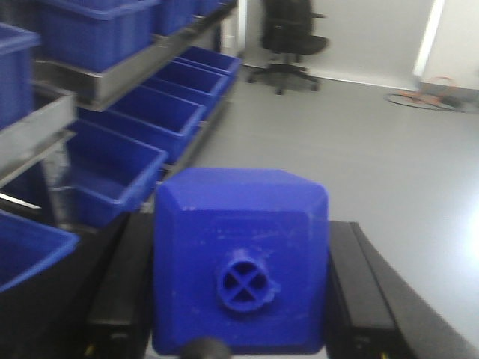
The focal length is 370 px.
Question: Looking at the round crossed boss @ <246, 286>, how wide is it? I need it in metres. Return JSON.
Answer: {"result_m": 0.012}

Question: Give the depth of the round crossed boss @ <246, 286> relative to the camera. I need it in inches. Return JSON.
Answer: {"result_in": 3.4}

